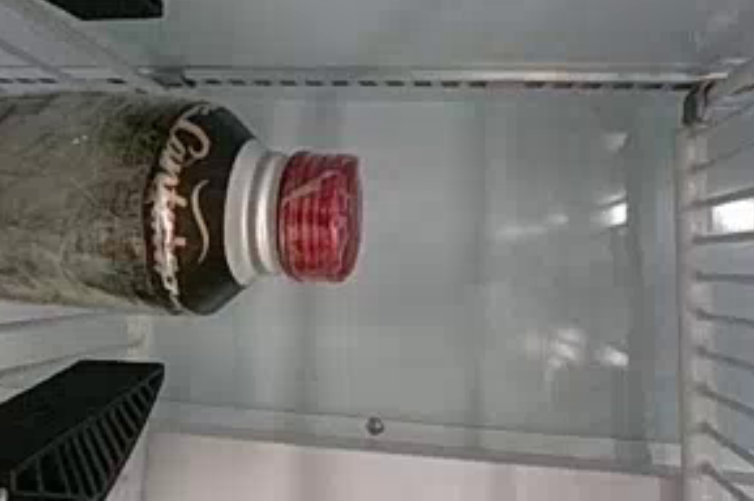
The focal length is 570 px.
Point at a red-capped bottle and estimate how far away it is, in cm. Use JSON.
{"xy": [61, 199], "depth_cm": 14.7}
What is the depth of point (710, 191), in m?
0.279
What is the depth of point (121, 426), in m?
0.143
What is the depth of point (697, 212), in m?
0.270
